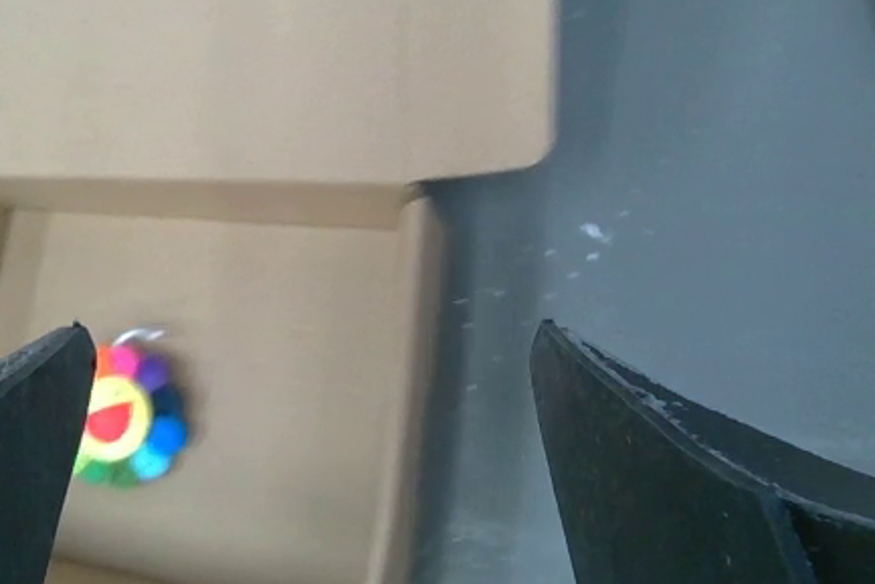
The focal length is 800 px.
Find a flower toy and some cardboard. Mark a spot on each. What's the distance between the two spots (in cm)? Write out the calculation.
Flower toy: at (136, 429), depth ≈ 36.7 cm
Cardboard: at (172, 5), depth ≈ 31.7 cm
Difference across the image ≈ 18.5 cm
Depth difference = 36.7 − 31.7 = 5.0 cm
Straight-line distance = √(difference across the image² + depth difference²) = √(18.5² + 5.0²) = 19.2 cm
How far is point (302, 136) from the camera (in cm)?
31.4
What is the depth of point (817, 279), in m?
0.315
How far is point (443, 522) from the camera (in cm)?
34.2
